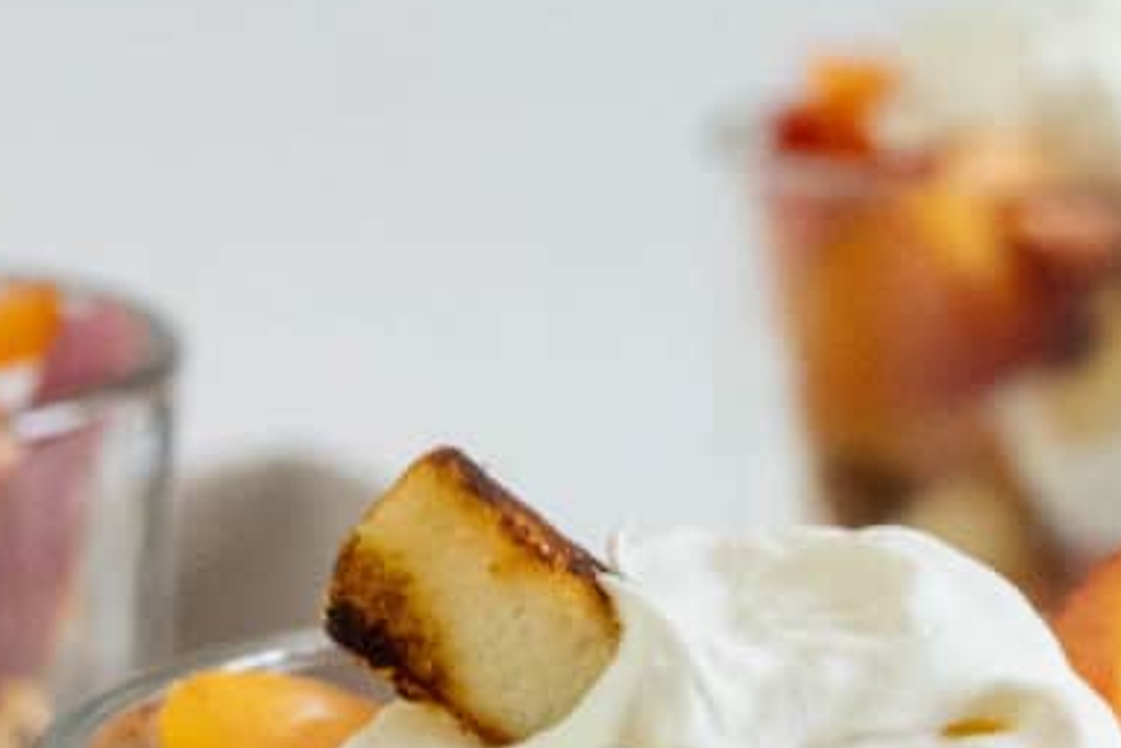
Q1. Tell me the distance from the viewpoint to the swirl of whipped cream @ (732,734).
a. 0.103 m
b. 0.465 m
c. 0.989 m
d. 0.219 m
A1. b.

Q2. Please give distance of the golden-brown toasted crouton @ (470,602) from the swirl of whipped cream @ (732,734).
a. 0.022 m
b. 0.037 m
c. 0.062 m
A2. a.

Q3. Give the depth of the golden-brown toasted crouton @ (470,602) relative to the camera.
a. 0.893 m
b. 0.474 m
A3. b.

Q4. Depth to point (559,632), please.
a. 0.474 m
b. 0.293 m
A4. a.

